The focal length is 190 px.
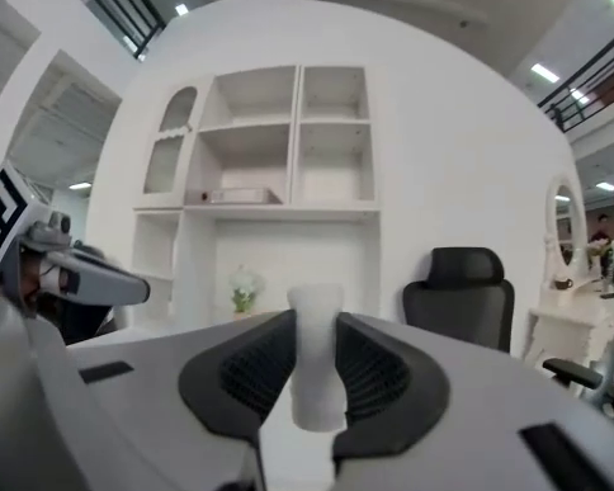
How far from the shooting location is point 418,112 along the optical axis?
0.767m

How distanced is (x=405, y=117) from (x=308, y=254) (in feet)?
2.797

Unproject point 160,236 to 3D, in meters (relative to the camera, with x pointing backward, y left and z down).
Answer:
(-0.832, 0.723, -0.026)

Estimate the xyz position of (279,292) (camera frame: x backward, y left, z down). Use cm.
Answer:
(-84.8, 12.1, 20.9)

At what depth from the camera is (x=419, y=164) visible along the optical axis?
76.7 cm

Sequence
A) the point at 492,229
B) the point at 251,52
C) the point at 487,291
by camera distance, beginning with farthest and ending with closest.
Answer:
1. the point at 251,52
2. the point at 492,229
3. the point at 487,291

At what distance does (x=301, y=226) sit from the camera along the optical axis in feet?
2.774

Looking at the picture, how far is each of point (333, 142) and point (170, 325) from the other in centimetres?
108.4

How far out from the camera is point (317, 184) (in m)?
0.837

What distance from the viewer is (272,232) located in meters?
0.859

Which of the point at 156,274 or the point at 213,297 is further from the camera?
the point at 213,297

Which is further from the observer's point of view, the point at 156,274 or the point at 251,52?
the point at 251,52

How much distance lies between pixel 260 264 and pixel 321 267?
273mm

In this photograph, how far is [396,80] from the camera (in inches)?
30.64

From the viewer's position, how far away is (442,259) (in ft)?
2.225

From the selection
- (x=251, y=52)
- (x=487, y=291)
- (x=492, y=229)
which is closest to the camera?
(x=487, y=291)

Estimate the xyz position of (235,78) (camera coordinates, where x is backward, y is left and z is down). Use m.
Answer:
(-0.675, 0.357, -0.769)

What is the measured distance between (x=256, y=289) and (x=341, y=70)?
3.223 feet

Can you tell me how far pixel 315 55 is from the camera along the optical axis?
81.7 cm

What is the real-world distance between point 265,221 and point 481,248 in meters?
0.983

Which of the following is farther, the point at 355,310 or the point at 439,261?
the point at 355,310

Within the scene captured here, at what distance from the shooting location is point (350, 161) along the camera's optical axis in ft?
2.688

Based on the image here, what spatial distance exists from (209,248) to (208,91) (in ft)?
2.308
